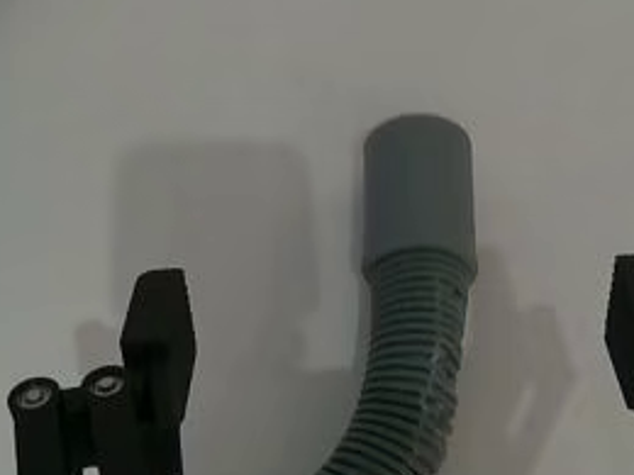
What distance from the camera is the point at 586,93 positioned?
0.983ft

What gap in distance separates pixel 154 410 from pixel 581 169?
175mm

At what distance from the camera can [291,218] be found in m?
0.278

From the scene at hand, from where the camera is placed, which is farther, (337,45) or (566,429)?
(337,45)

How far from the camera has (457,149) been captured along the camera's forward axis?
0.858 feet

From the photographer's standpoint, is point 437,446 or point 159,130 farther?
point 159,130

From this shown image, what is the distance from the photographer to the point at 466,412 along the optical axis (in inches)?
9.96

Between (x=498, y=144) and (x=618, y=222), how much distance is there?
0.140 ft

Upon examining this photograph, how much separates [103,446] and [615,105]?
0.693 ft

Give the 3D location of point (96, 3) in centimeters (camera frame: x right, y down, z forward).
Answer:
(-7.1, -7.6, 31.1)

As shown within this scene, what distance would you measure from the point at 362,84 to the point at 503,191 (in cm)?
5.6

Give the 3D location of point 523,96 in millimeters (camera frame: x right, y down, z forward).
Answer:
(65, -45, 299)

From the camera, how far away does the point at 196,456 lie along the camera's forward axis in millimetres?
247

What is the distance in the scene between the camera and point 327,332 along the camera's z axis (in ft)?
0.862

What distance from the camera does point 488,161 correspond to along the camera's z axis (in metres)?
0.288

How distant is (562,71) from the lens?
30.4 centimetres

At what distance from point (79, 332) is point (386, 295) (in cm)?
8.5

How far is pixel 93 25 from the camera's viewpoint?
1.007ft

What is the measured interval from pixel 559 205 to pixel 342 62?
0.082m

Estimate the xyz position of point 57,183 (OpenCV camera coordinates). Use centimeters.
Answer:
(-7.5, -1.6, 28.1)
